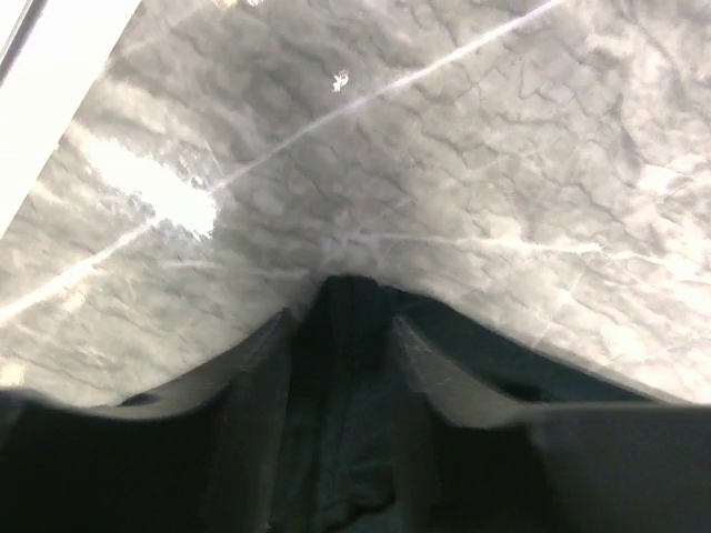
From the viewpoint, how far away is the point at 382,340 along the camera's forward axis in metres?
0.156

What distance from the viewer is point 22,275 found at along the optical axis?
0.433ft

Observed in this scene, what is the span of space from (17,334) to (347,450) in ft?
0.402

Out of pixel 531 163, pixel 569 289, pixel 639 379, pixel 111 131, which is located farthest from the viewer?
pixel 639 379

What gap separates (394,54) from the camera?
0.120 m

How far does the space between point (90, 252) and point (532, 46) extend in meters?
0.145

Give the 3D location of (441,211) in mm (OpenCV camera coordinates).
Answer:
(29, -19, 142)

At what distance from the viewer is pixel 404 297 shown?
15.4 centimetres

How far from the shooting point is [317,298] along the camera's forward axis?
150 millimetres

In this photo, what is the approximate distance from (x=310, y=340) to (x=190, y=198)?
2.45 inches

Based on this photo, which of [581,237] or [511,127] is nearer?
[511,127]

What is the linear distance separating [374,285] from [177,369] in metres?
0.076

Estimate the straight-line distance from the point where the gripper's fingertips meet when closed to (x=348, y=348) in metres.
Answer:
0.013

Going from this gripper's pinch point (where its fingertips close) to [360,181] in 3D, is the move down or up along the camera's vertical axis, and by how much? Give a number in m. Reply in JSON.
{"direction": "up", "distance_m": 0.045}

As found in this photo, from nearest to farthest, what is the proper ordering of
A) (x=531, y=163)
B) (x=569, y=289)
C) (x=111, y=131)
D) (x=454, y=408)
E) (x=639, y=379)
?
(x=454, y=408) → (x=111, y=131) → (x=531, y=163) → (x=569, y=289) → (x=639, y=379)

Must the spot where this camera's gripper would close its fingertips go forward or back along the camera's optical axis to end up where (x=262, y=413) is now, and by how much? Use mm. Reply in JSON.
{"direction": "back", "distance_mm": 31}

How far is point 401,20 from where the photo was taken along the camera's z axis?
116mm

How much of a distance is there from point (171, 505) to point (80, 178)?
0.318 ft

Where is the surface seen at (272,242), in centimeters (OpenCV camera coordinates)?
(-2.6, -0.9, 13.9)

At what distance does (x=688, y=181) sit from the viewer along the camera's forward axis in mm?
151

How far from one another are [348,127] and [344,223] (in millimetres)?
30

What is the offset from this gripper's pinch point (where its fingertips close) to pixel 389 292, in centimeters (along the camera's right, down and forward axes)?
(1.8, -1.0, 0.3)

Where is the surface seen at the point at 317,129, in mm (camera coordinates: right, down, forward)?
(-11, -40, 126)

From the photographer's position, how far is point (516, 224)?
0.149m

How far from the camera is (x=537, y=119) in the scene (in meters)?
0.133

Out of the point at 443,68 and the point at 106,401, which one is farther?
the point at 106,401

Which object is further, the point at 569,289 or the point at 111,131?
the point at 569,289
